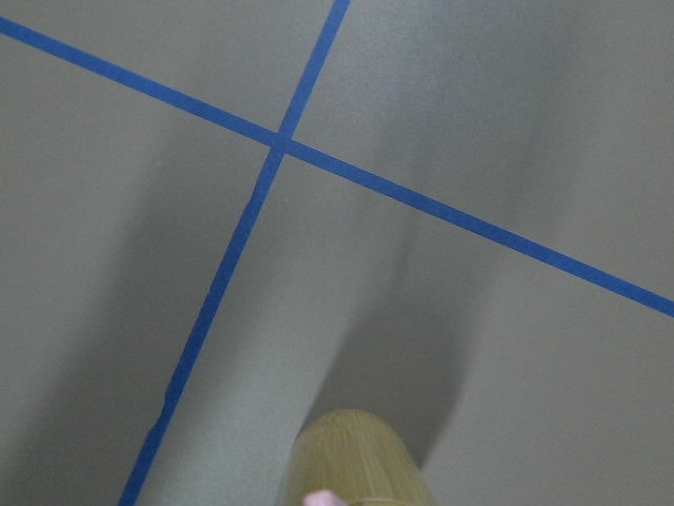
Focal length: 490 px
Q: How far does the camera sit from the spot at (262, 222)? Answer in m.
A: Around 0.321 metres.
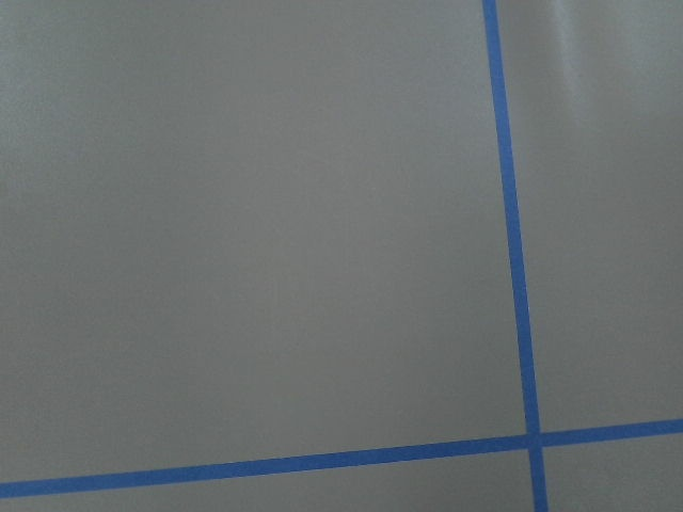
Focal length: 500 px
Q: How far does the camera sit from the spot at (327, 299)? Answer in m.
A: Around 0.356 metres.
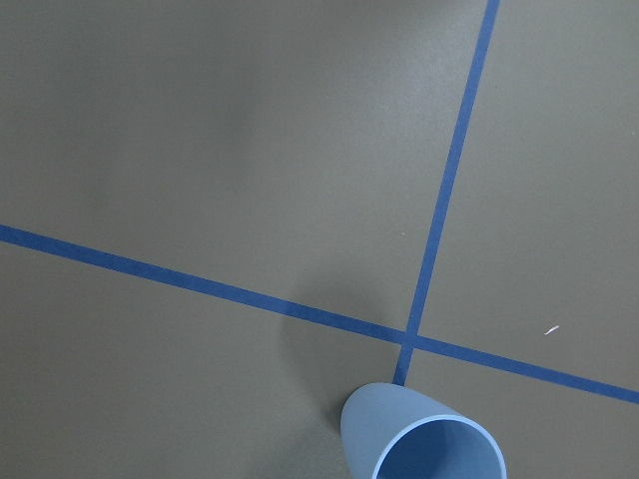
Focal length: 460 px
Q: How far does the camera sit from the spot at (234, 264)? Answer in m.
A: Around 0.325 metres.
